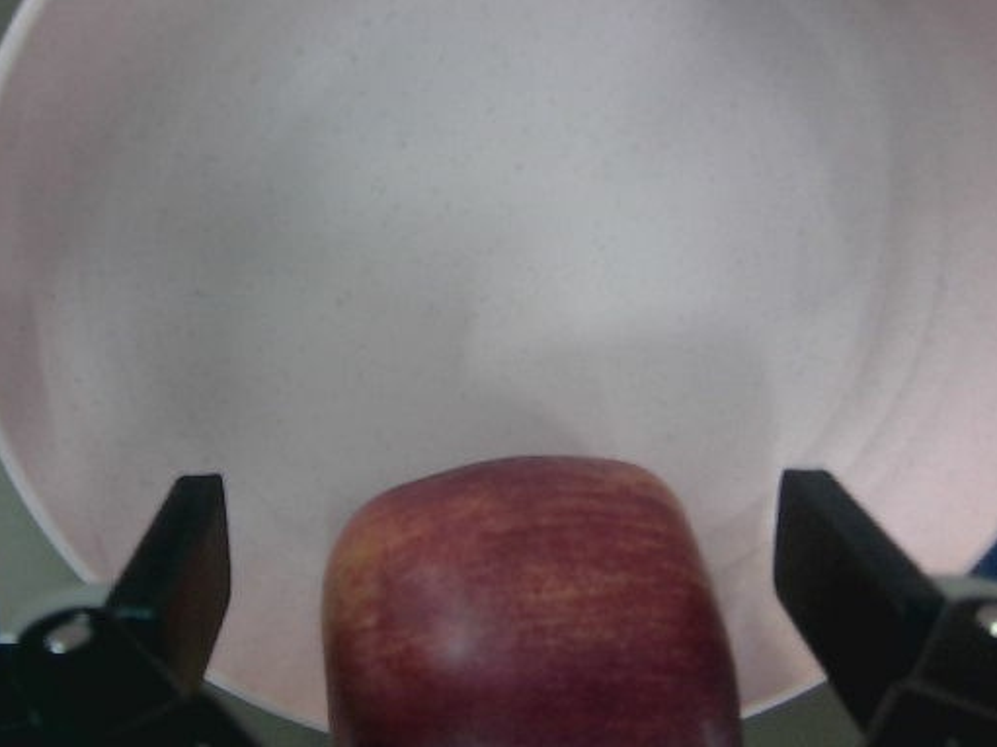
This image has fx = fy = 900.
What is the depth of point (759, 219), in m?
0.169
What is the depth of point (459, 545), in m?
0.123
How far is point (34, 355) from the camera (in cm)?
16.5
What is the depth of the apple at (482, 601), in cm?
12.7
